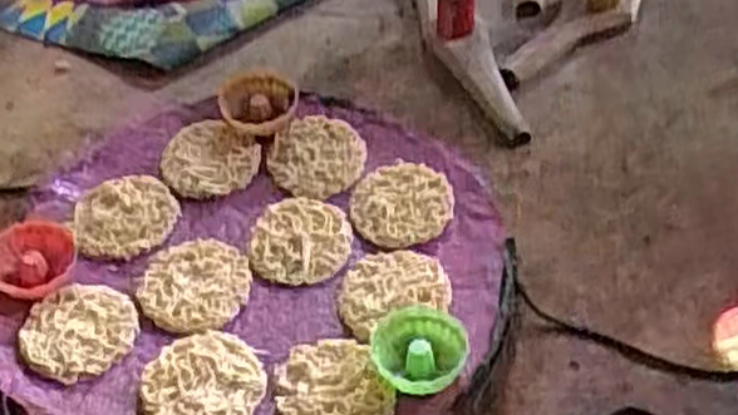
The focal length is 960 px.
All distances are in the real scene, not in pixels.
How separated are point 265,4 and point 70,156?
0.865 ft

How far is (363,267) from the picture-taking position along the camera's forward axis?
69.3 cm

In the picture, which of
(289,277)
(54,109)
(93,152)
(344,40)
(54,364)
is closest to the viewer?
(54,364)

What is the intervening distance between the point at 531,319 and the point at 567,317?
2.8cm

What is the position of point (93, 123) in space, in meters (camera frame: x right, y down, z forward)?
(-0.237, -0.072, 0.823)

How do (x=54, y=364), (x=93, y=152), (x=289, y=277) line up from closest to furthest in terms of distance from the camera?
(x=54, y=364) < (x=289, y=277) < (x=93, y=152)

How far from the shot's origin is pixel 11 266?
2.215 feet

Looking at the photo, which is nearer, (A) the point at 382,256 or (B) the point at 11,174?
(A) the point at 382,256

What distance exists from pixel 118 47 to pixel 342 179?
1.018ft

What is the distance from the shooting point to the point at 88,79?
865 mm

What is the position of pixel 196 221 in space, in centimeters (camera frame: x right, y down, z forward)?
(-13.0, 1.0, 72.3)

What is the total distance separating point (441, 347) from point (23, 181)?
1.243ft

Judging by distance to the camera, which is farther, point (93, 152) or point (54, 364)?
point (93, 152)

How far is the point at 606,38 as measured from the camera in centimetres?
89.7

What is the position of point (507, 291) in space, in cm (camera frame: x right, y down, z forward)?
(9.7, 5.9, 67.8)

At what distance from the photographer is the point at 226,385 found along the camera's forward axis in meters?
0.623

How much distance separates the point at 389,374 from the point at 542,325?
135mm

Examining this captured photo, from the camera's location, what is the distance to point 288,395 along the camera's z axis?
0.621m

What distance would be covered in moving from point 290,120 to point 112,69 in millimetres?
209

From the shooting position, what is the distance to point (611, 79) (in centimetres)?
87.5

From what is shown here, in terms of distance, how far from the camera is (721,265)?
0.721m

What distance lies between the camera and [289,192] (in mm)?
737

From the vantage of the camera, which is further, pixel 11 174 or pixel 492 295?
pixel 11 174
